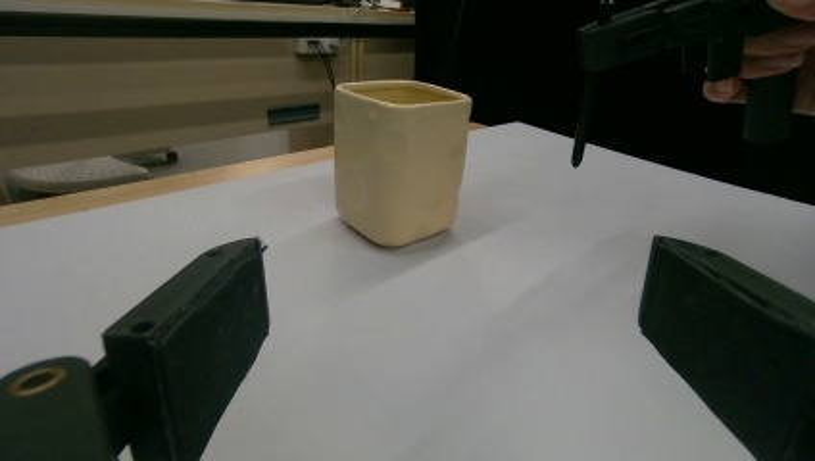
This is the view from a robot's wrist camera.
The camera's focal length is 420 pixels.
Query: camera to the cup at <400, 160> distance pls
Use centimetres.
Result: 27.6 cm
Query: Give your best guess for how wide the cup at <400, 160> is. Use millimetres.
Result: 97 mm
